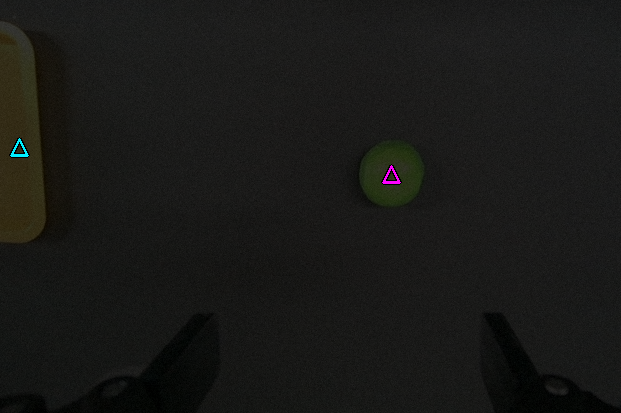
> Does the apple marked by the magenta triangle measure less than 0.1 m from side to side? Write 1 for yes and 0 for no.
1
